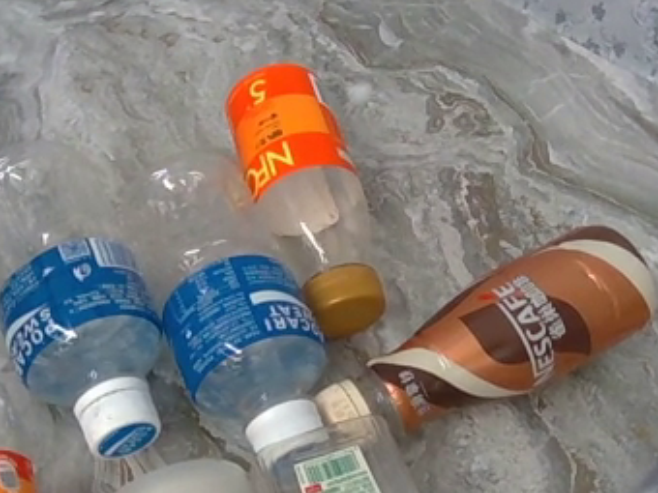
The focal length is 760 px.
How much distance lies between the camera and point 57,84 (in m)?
0.501

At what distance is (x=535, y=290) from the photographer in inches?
13.22

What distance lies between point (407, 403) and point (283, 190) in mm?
125

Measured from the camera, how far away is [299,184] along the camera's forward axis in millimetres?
379

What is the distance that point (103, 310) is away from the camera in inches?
12.29

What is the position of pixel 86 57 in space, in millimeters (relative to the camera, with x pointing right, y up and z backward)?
(-164, 128, -523)

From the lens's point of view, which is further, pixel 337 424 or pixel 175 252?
pixel 175 252

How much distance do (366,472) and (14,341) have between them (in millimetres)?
157

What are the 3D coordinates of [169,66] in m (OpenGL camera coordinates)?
(-0.108, 0.121, -0.520)

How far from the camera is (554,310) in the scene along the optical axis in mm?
331

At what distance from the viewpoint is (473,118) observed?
502mm

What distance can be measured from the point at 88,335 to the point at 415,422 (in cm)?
14.4

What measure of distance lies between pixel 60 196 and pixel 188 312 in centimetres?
14.3

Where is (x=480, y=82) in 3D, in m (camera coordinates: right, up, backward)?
(0.106, 0.114, -0.529)

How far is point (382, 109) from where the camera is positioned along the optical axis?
19.83 inches

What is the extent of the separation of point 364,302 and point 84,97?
0.832ft

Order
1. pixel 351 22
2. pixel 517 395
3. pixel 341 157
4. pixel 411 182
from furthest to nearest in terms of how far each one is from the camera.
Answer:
pixel 351 22, pixel 411 182, pixel 341 157, pixel 517 395

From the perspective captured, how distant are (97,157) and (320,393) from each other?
0.721 feet

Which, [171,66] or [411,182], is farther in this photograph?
[171,66]

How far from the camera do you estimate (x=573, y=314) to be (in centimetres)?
33.3

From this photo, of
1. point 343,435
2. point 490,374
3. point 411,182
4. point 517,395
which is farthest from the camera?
point 411,182

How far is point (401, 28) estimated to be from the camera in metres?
0.565

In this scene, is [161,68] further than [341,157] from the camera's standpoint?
Yes
